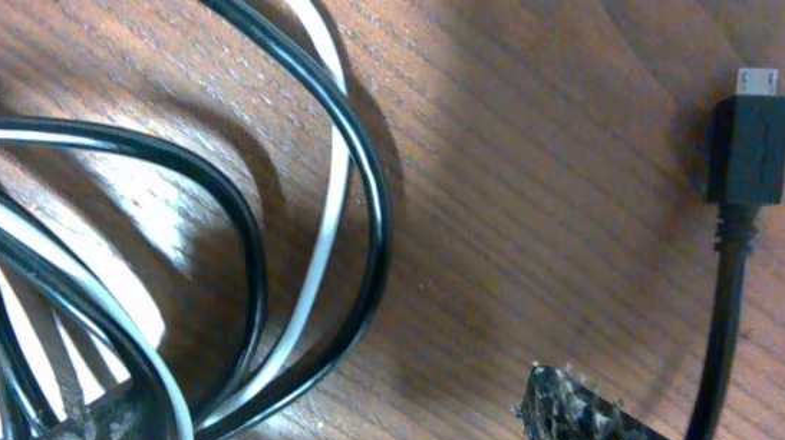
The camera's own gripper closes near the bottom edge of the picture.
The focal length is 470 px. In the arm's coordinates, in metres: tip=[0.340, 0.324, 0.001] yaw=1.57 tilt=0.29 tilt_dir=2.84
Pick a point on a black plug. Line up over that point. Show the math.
Black plug: pixel (751, 144)
Where the gripper would land: (328, 403)
Offset right in the image ≈ 0.083 m
Offset up in the image ≈ 0.057 m
Image right, in the arm's axes = (cos(yaw), sin(yaw)) = (cos(1.57), sin(1.57)) = (0.001, 1.000)
Image up, in the arm's axes = (-sin(yaw), cos(yaw)) = (-1.000, 0.001)
Move = offset right × image right + offset up × image up = 0.083 × (0.001, 1.000) + 0.057 × (-1.000, 0.001) = (-0.057, 0.083) m
Target = tip + move = (0.340, 0.324) + (-0.057, 0.083) = (0.283, 0.407) m
Length of the move = √((-0.057)² + 0.083²) = 0.101 m
Already lined up (within 0.02 m)? 0.101 ≥ 0.02, so no
